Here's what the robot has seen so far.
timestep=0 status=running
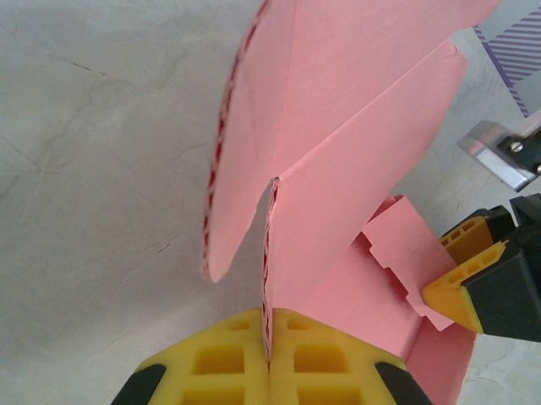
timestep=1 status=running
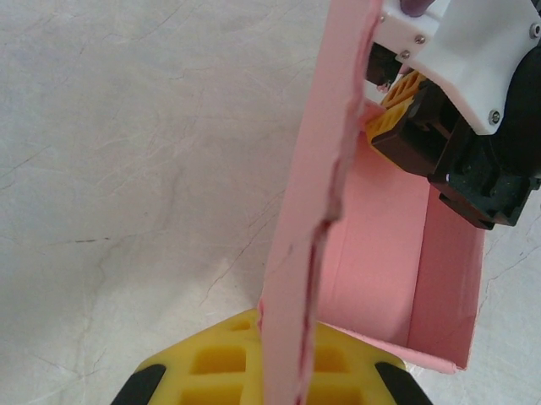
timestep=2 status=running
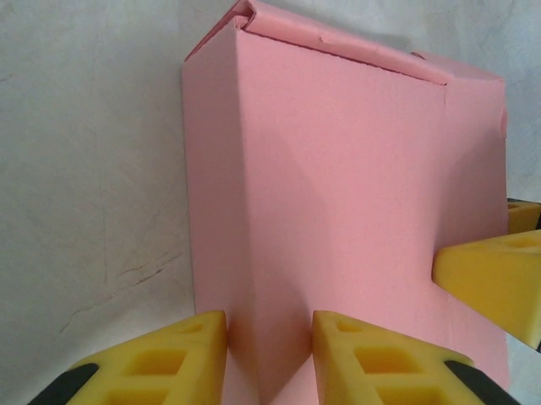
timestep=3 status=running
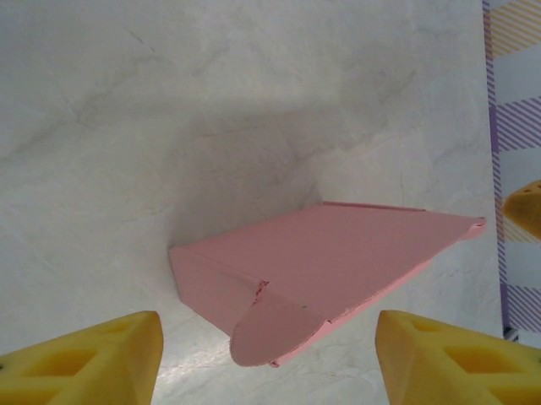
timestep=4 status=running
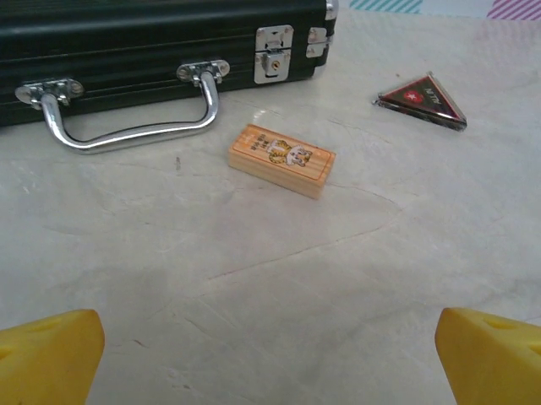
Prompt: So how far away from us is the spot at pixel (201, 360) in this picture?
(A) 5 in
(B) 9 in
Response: A

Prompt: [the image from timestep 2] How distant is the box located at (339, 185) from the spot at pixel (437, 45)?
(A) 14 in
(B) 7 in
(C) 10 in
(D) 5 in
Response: B

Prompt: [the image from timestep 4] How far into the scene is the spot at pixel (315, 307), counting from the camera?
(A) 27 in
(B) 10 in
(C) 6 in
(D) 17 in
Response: C

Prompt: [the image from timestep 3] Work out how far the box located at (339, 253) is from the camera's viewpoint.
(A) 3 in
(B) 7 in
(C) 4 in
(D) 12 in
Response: B

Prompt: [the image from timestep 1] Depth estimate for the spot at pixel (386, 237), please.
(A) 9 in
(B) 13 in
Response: A

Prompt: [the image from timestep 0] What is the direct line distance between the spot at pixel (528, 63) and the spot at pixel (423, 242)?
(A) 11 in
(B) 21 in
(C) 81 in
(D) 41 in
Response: B

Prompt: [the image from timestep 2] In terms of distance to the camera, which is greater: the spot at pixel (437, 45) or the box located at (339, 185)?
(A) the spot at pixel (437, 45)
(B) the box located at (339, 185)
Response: A

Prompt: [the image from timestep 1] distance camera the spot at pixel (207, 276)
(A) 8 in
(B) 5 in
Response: A

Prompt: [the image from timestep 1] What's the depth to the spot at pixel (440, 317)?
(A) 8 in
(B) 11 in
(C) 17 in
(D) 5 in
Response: A

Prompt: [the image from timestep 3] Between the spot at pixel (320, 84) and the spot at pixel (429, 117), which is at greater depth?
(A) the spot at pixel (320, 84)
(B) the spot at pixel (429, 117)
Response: B

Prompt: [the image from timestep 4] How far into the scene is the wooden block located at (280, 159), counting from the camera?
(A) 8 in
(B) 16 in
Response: A

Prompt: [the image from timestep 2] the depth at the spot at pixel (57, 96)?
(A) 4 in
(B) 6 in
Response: A

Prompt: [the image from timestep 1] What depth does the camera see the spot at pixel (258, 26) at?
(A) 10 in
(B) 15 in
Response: A

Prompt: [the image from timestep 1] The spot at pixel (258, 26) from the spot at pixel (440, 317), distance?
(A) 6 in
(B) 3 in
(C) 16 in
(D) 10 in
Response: D

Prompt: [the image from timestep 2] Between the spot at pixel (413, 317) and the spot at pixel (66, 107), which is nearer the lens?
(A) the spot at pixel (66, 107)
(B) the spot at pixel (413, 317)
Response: A

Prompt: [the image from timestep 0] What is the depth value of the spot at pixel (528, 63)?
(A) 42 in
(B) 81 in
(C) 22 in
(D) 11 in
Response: C

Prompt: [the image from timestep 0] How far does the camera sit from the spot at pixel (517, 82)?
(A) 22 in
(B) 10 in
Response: A

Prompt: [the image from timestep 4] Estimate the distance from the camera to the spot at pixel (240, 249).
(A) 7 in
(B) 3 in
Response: A

